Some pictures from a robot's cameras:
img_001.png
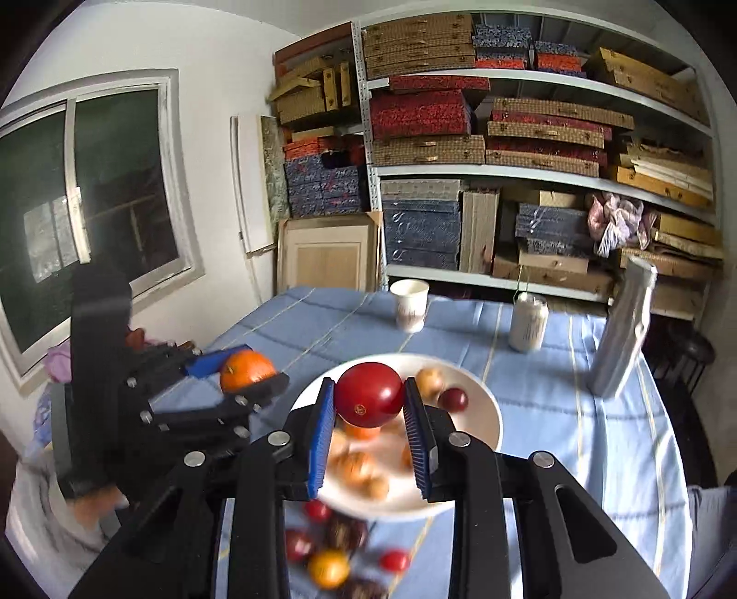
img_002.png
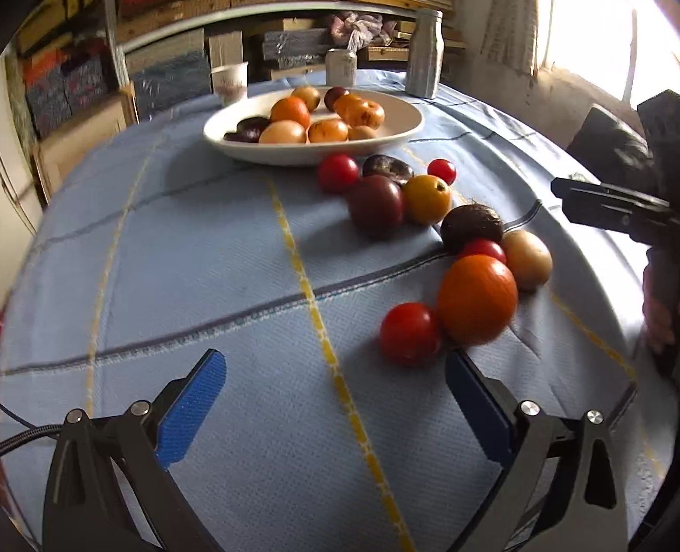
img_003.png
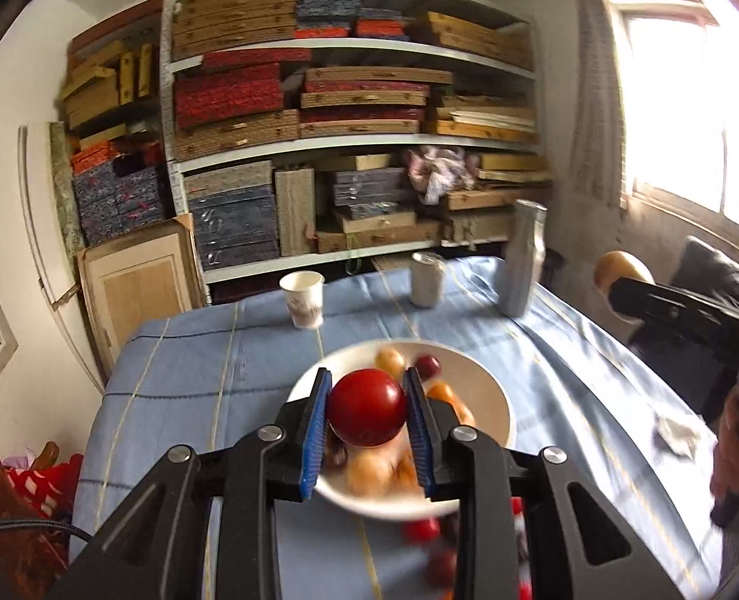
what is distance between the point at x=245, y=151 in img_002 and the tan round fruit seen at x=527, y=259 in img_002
22.6cm

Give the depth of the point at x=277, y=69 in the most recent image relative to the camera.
85.8cm

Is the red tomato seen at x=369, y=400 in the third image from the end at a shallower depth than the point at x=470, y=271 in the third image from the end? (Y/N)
Y

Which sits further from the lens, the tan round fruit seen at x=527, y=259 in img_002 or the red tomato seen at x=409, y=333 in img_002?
The tan round fruit

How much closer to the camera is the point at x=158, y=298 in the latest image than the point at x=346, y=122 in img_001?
41.0cm

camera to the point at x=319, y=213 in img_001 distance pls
159.1cm

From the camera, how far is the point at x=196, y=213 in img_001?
116.5cm

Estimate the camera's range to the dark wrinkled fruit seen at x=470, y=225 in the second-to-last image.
15.3cm

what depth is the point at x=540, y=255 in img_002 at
14.0cm

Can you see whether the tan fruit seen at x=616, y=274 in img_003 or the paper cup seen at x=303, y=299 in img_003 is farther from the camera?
The paper cup

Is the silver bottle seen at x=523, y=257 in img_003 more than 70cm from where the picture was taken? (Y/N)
N

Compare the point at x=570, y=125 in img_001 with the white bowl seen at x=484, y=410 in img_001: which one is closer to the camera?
The white bowl seen at x=484, y=410 in img_001

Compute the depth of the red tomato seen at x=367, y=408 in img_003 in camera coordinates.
9.7cm

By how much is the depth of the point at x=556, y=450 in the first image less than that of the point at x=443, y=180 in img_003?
98.8cm

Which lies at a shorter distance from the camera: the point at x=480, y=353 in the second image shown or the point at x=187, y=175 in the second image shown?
The point at x=480, y=353 in the second image shown

